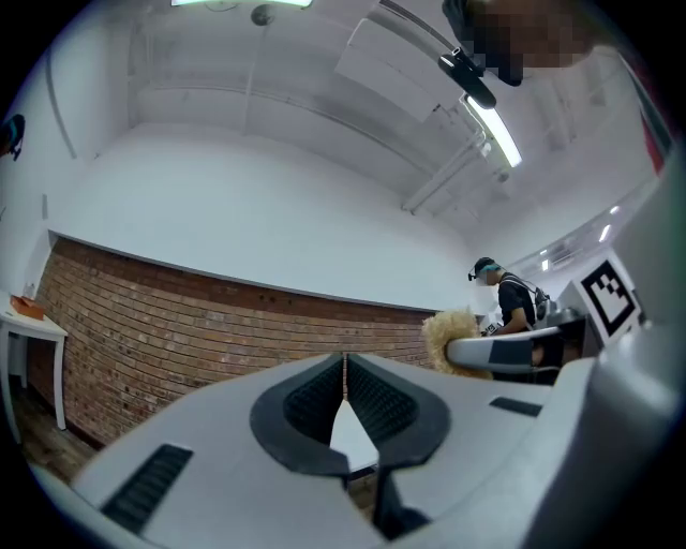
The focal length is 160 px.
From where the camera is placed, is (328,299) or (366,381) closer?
(366,381)

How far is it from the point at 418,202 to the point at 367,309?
181.1cm

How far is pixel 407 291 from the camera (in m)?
1.512

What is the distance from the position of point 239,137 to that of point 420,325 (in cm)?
292.0

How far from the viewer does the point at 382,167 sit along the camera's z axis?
1.955 meters

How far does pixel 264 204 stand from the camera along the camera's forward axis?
1154 millimetres

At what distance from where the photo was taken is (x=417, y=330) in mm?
1578

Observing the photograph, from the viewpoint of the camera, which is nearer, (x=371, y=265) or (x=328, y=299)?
(x=328, y=299)

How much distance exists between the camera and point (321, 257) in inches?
47.55

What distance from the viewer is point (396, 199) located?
2.141 m

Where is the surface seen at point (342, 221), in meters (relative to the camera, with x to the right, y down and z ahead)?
(-0.011, -0.495, 1.470)

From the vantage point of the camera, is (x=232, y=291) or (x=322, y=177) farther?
(x=322, y=177)

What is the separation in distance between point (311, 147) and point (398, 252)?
1666 millimetres

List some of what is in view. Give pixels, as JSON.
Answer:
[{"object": "person", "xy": [511, 306]}]

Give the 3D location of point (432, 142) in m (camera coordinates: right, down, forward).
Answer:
(1.196, -1.784, 1.658)

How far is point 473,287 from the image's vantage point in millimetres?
2363

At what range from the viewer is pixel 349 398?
0.320ft

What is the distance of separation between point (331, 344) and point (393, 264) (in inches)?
37.52
